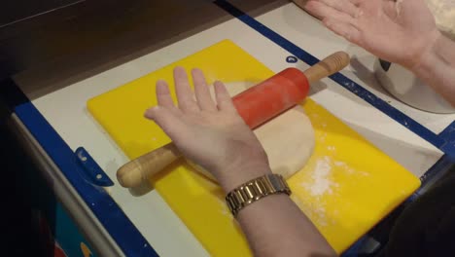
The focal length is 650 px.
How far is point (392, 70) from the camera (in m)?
1.11
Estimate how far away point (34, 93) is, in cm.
105.3
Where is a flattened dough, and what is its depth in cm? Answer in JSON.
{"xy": [280, 138], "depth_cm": 99.8}
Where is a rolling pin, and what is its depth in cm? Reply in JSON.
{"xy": [247, 108], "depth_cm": 97.3}
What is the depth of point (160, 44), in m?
1.18
